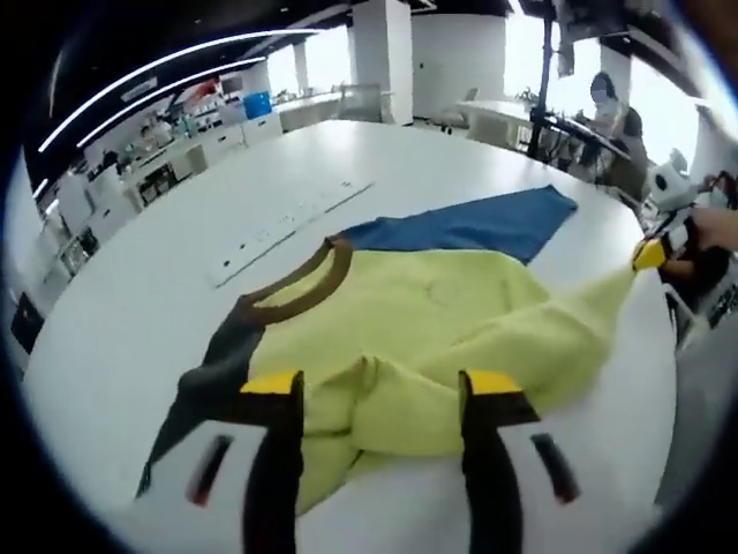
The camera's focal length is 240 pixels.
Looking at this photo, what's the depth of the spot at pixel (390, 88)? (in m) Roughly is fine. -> Roughly 3.21 m from the viewpoint.
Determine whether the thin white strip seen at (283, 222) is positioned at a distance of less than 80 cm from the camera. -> yes
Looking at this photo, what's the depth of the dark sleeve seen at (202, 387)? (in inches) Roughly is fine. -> 6 in from the camera.
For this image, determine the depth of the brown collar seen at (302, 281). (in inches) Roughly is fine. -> The depth is 9 in.
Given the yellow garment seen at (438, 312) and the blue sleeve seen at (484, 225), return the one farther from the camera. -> The blue sleeve, it's more distant.
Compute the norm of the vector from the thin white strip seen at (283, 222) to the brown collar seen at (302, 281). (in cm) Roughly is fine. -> 13 cm or so.
